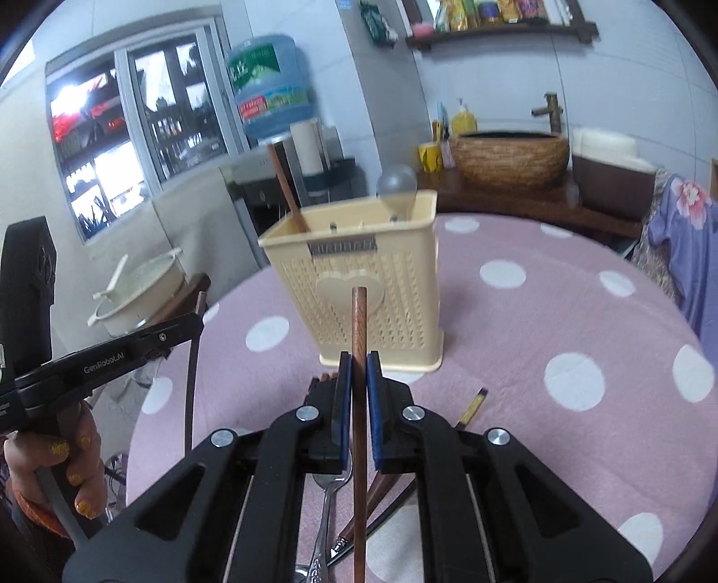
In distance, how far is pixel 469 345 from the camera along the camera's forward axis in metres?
0.272

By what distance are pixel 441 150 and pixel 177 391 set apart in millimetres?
1088

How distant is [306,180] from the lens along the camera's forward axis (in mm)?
799

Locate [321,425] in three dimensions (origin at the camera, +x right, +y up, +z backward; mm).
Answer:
(-11, -41, -75)

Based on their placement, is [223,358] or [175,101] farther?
[175,101]

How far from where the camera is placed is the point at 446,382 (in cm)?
24.3

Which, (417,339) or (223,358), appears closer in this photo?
(417,339)

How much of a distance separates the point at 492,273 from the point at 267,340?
1.086 ft

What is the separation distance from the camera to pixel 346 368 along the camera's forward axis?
0.105 meters

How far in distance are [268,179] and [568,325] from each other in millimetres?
870

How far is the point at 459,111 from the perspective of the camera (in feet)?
2.883

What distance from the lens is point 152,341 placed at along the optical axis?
0.133m

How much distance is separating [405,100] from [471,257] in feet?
2.704

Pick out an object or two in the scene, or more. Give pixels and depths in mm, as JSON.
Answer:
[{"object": "woven basin", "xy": [509, 157], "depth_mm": 551}, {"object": "yellow mug", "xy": [428, 157], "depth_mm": 946}, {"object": "tap", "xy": [549, 112], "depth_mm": 605}]

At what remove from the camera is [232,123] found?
0.911m

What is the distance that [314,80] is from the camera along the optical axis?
785 millimetres

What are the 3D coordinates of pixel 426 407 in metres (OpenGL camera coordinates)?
(0.062, -0.105, -0.227)

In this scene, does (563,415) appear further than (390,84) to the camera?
No
